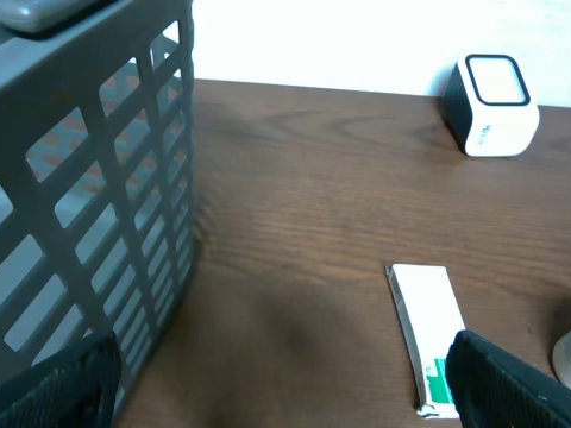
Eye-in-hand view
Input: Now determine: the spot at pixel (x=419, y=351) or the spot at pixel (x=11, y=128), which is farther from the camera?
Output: The spot at pixel (x=419, y=351).
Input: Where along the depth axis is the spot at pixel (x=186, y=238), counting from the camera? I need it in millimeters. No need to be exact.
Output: 276 millimeters.
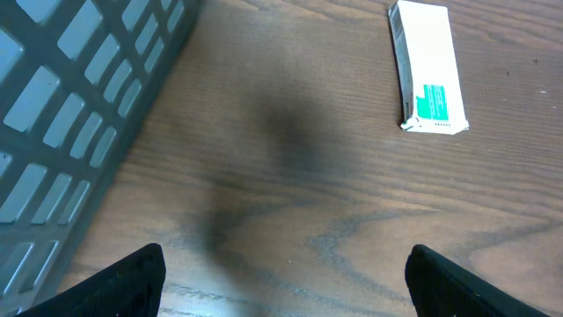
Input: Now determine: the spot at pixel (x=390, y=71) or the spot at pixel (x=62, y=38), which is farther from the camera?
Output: The spot at pixel (x=390, y=71).
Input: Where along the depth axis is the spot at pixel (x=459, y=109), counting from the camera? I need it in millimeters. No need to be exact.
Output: 238 millimeters.
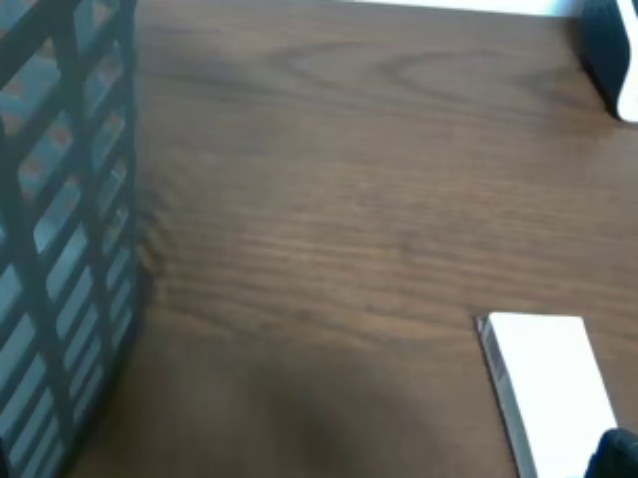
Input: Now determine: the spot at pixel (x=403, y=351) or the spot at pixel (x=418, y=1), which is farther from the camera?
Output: The spot at pixel (x=418, y=1).
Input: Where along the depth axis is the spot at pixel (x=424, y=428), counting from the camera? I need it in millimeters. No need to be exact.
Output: 334 millimeters.
